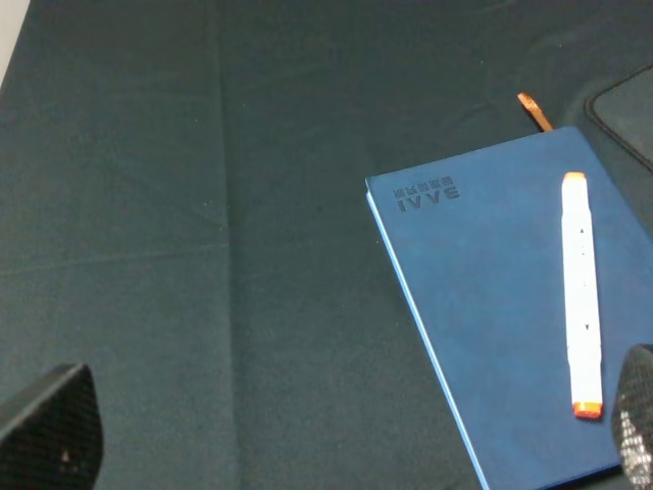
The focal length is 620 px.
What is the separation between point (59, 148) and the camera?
50.8cm

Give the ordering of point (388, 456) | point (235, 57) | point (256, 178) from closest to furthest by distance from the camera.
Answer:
point (388, 456)
point (256, 178)
point (235, 57)

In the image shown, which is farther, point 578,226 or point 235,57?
point 235,57

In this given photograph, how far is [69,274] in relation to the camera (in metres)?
0.436

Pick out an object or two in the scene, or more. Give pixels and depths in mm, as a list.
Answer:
- dark blue notebook [480, 285]: 388 mm
- white pen [583, 295]: 377 mm
- orange ribbon bookmark [534, 109]: 480 mm

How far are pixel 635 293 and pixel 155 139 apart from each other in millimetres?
367

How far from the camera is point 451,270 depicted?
0.396 m

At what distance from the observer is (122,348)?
1.304 ft

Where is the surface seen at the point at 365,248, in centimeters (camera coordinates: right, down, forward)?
(2.8, 0.5, 42.8)

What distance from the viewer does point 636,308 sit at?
372mm

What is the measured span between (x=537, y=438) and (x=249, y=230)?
0.231m

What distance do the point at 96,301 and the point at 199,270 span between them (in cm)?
7.1

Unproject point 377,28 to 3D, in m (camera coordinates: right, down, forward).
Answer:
(0.046, -0.191, 0.559)

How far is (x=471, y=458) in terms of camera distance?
33.7 centimetres

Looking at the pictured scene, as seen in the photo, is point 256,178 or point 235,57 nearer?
point 256,178

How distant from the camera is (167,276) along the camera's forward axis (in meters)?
0.428

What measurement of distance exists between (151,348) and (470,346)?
19.8 cm

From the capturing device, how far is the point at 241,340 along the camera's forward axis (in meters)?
0.394
